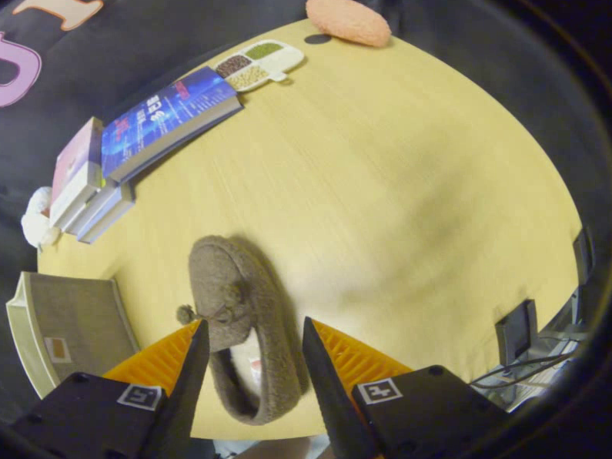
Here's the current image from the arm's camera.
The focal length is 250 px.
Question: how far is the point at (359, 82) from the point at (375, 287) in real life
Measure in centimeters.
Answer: 32.3

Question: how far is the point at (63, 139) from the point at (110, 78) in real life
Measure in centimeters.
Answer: 28.9

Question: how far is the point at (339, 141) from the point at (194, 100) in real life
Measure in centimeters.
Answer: 25.9

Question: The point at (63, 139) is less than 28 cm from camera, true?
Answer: no

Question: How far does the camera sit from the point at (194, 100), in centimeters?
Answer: 34.3

